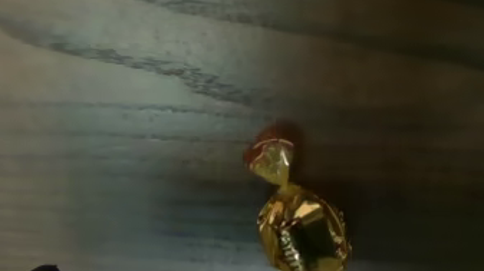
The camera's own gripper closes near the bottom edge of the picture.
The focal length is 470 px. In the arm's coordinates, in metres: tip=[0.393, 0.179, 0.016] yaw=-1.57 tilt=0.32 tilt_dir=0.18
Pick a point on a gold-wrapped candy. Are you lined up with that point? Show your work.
Gold-wrapped candy: pixel (300, 238)
Where the gripper would land: (282, 233)
Offset right in the image ≈ 0.005 m
Offset up in the image ≈ -0.001 m
Image right, in the arm's axes = (cos(yaw), sin(yaw)) = (cos(-1.57), sin(-1.57)) = (0.001, -1.000)
Image up, in the arm's axes = (-sin(yaw), cos(yaw)) = (1.000, 0.001)
Move = offset right × image right + offset up × image up = 0.005 × (0.001, -1.000) + (-0.001) × (1.000, 0.001) = (-0.001, -0.005) m
Target = tip + move = (0.393, 0.179) + (-0.001, -0.005) = (0.392, 0.174) m
Length of the move = √((-0.001)² + (-0.005)²) = 0.005 m
Lined up (within 0.02 m)? 0.005 < 0.02, so yes
